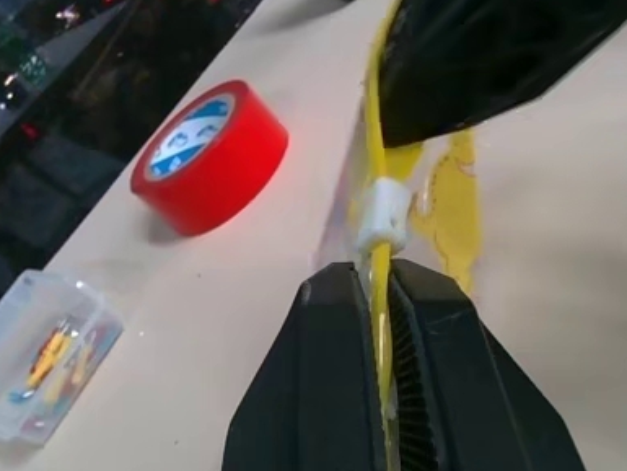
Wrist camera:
Operator: Is it the case that pixel column 497, row 80 lies farther from the camera than pixel column 316, row 25? True or false?
Robot: false
Operator: How far does pixel column 420, row 49 lie from the point of view of this shot? No need to be exact.
Robot: 96 mm
Operator: Does pixel column 85, row 300 lie farther from the camera than pixel column 388, row 230? True or false?
Robot: true
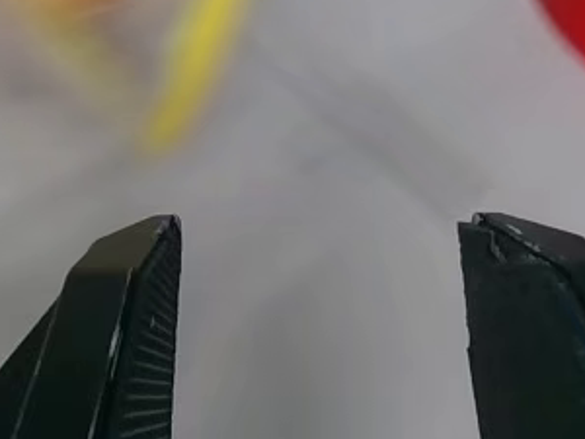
Operator: How far does pixel column 566, row 377 lie from the point of view of this shot? No need to be exact.
Robot: 71 mm
Operator: Does pixel column 283, row 63 lie farther from the camera than pixel column 110, row 342? True or false?
Robot: true
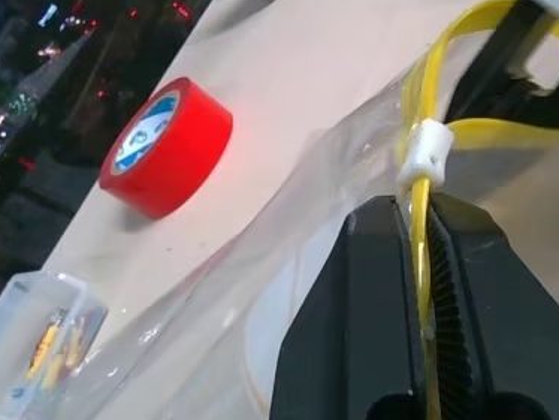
Operator: How far does pixel column 209, row 144 lie from the point of view of this shot? No need to be exact.
Robot: 443 mm
Operator: Does pixel column 207, row 245 lie farther from the camera than pixel column 520, row 76? True or false?
Robot: true
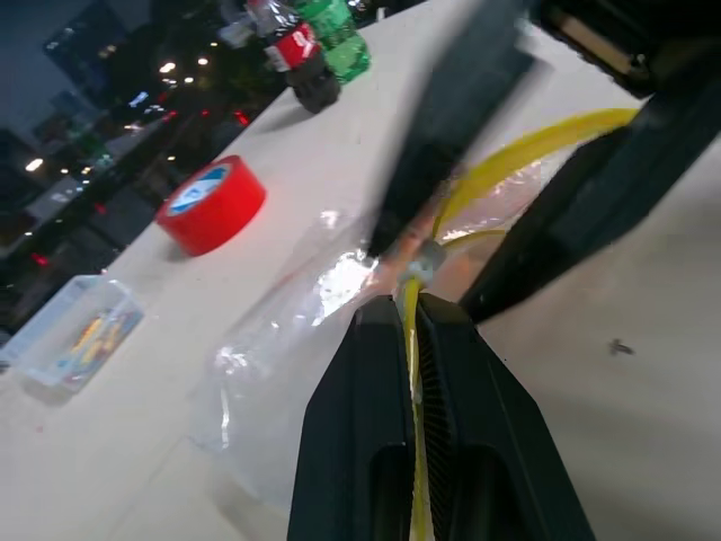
Operator: How far does pixel column 464, row 422 lie from the point of view of this shot? No need to be exact.
Robot: 61 mm
Operator: Does pixel column 681, row 166 lie farther from the camera than pixel column 77, row 410? True or false?
Robot: false
